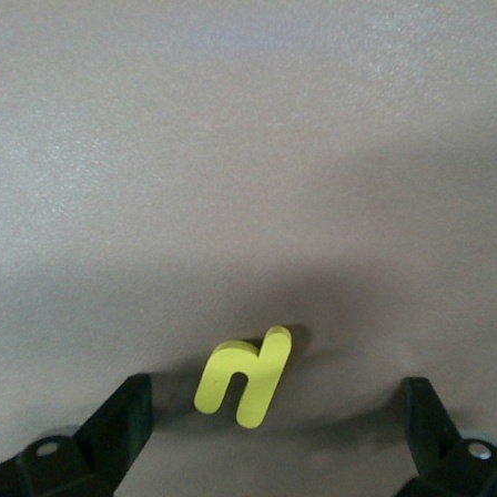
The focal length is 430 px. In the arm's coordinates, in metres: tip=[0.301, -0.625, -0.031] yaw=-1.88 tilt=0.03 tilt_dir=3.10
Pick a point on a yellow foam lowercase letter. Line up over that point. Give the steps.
Yellow foam lowercase letter: pixel (263, 383)
Where the gripper would land: (280, 398)
Gap right in the picture ≈ -0.003 m
Gap up in the picture ≈ 0.021 m
Picture right, in the arm's axes = (cos(yaw), sin(yaw)) = (cos(-1.88), sin(-1.88)) = (-0.304, -0.953)
Picture up, in the arm's axes = (-sin(yaw), cos(yaw)) = (0.953, -0.304)
Move = gap right × picture right + gap up × picture up = -0.003 × (-0.304, -0.953) + 0.021 × (0.953, -0.304) = (0.021, -0.004) m
New position = tip + move = (0.301, -0.625) + (0.021, -0.004) = (0.322, -0.629) m
Length of the move = √(0.021² + (-0.004)²) = 0.021 m
Lined up before moving (within 0.02 m)? 0.021 ≥ 0.02, so no
